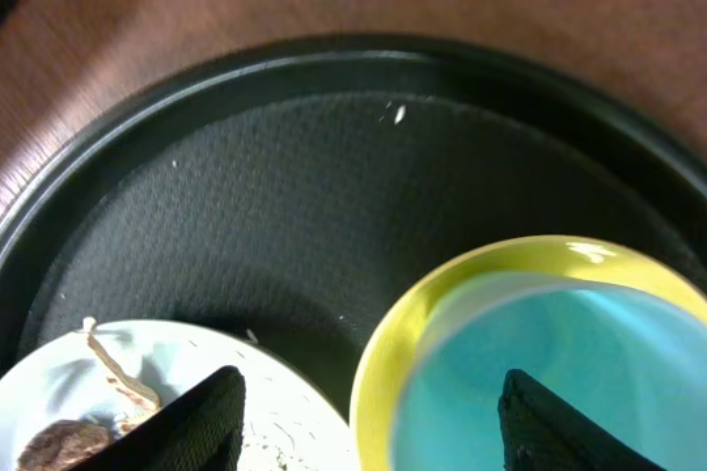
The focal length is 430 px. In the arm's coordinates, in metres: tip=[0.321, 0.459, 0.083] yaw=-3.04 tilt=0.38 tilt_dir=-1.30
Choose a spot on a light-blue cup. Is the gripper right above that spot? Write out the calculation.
Light-blue cup: at (627, 357)
Spot straight below the gripper: (377, 340)
Gap right in the picture ≈ 0.085 m
Gap up in the picture ≈ -0.011 m
Picture right, in the arm's axes = (cos(yaw), sin(yaw)) = (cos(-3.04), sin(-3.04)) = (-0.995, -0.101)
Picture up, in the arm's axes = (-sin(yaw), cos(yaw)) = (0.101, -0.995)
Move = gap right · picture right + gap up · picture up = 0.085 · (-0.995, -0.101) + (-0.011) · (0.101, -0.995) = (-0.086, 0.002) m
New position = tip + move = (0.321, 0.459) + (-0.086, 0.002) = (0.235, 0.461) m
Length of the move = √((-0.086)² + 0.002²) = 0.086 m
Lined up (within 0.02 m)? 0.086 ≥ 0.02, so no
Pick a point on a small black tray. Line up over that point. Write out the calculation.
Small black tray: at (246, 207)
Spot straight below the gripper: (377, 340)
Gap right in the picture ≈ -0.058 m
Gap up in the picture ≈ 0.040 m
Picture right, in the arm's axes = (cos(yaw), sin(yaw)) = (cos(-3.04), sin(-3.04)) = (-0.995, -0.101)
Picture up, in the arm's axes = (-sin(yaw), cos(yaw)) = (0.101, -0.995)
Move = gap right · picture right + gap up · picture up = -0.058 · (-0.995, -0.101) + 0.040 · (0.101, -0.995) = (0.062, -0.034) m
New position = tip + move = (0.321, 0.459) + (0.062, -0.034) = (0.383, 0.425) m
Length of the move = √(0.062² + (-0.034)²) = 0.071 m
Lined up before the move (within 0.02 m)? 0.071 ≥ 0.02, so no
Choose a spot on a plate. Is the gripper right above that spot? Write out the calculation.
Plate: at (54, 387)
Spot straight below the gripper: (377, 340)
Gap right in the picture ≈ -0.148 m
Gap up in the picture ≈ -0.041 m
Picture right, in the arm's axes = (cos(yaw), sin(yaw)) = (cos(-3.04), sin(-3.04)) = (-0.995, -0.101)
Picture up, in the arm's axes = (-sin(yaw), cos(yaw)) = (0.101, -0.995)
Move = gap right · picture right + gap up · picture up = -0.148 · (-0.995, -0.101) + (-0.041) · (0.101, -0.995) = (0.143, 0.056) m
New position = tip + move = (0.321, 0.459) + (0.143, 0.056) = (0.464, 0.515) m
Length of the move = √(0.143² + 0.056²) = 0.154 m
Lined up (within 0.02 m)? 0.154 ≥ 0.02, so no
